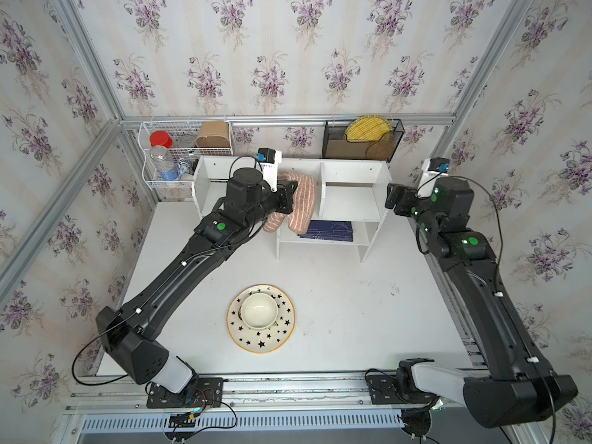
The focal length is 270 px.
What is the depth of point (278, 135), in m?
1.050
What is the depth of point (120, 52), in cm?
81.4
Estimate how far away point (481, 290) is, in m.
0.441
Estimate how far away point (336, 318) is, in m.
0.890
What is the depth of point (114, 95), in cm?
89.6
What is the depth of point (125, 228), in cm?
101.9
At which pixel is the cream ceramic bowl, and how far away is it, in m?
(259, 310), 0.872 m
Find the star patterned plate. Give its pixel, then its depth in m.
(273, 338), 0.830 m
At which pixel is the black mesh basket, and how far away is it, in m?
(335, 147), 0.984 m
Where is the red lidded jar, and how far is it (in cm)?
(160, 137), 93.4 cm
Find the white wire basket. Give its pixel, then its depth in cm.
(172, 150), 93.6 cm
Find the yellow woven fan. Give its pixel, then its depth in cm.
(368, 127), 96.0 cm
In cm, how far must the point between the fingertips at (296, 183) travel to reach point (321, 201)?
13.0
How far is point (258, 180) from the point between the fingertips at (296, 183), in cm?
20.2
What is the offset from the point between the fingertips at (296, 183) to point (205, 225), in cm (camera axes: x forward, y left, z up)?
-17.6, 18.4, -10.4
